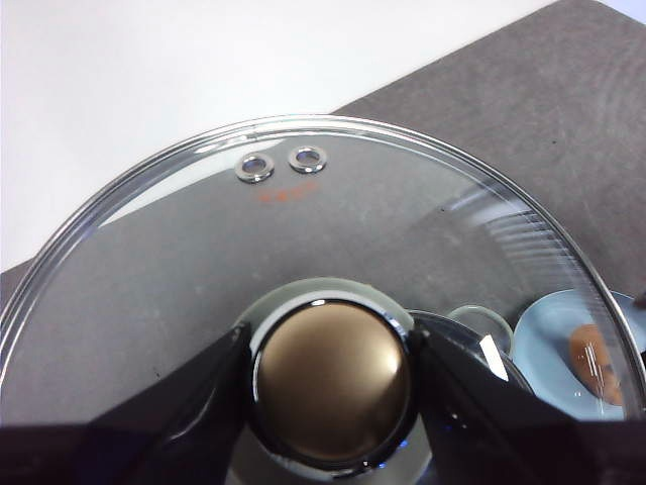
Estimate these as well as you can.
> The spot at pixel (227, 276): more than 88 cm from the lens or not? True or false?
False
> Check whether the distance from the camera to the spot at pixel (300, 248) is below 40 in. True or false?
True
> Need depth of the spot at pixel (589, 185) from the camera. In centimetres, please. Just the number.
69.1
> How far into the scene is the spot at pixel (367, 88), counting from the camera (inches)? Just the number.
33.5
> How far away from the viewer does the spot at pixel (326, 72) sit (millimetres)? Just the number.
771
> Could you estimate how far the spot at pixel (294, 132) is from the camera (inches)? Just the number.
7.4
